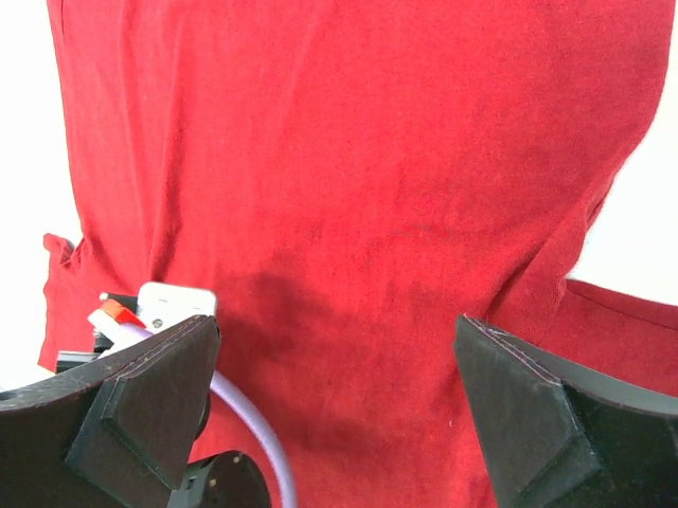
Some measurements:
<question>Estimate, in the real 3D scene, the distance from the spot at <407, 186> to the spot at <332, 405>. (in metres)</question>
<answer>0.154 metres</answer>
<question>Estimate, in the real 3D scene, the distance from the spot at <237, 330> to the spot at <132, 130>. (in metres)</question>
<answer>0.198 metres</answer>
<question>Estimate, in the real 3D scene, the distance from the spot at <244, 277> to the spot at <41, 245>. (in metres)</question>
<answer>0.339 metres</answer>
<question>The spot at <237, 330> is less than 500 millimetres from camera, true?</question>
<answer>yes</answer>
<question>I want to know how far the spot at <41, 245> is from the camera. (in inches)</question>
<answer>19.5 inches</answer>
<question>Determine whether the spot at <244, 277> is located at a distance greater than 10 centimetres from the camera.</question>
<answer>yes</answer>
